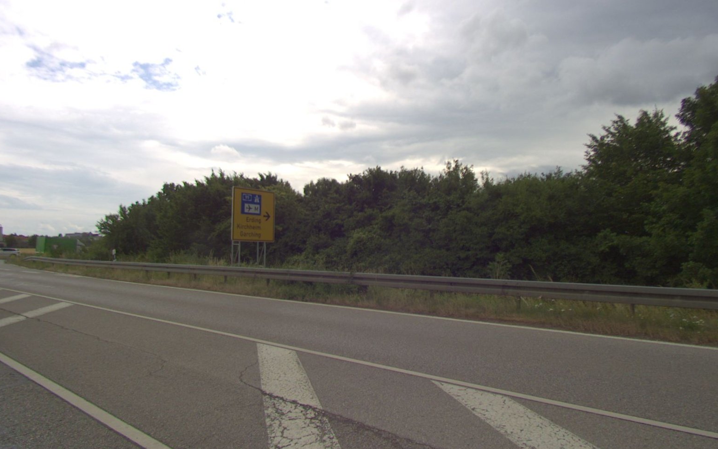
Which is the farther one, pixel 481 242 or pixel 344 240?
pixel 344 240

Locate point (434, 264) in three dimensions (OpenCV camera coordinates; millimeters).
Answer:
(3273, 1693, 20343)

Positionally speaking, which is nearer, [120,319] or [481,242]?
[120,319]

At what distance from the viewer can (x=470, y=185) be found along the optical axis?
23793 millimetres

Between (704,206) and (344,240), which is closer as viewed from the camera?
(704,206)

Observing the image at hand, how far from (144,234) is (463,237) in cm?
2969

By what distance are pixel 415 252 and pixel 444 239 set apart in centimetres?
155

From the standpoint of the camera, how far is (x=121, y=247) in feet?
125

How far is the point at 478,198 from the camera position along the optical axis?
73.0 ft

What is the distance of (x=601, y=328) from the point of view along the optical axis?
768 centimetres

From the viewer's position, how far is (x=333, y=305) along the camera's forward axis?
11.3 m

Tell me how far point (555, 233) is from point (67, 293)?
18.8 meters

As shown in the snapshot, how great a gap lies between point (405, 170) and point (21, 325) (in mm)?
22444

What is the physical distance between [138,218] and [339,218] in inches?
881

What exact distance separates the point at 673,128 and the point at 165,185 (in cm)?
5117

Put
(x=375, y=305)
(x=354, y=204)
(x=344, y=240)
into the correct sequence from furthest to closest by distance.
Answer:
(x=354, y=204)
(x=344, y=240)
(x=375, y=305)

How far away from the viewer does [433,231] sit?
23.1 meters

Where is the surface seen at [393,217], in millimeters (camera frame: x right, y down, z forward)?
(1769, -345, 23682)

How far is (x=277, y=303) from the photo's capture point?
467 inches

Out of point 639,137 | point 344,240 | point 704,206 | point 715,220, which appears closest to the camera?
point 715,220

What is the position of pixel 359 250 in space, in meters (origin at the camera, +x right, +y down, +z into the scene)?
(0.02, 1.25, 23.00)

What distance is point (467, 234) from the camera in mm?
20331

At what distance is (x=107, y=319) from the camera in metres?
9.27
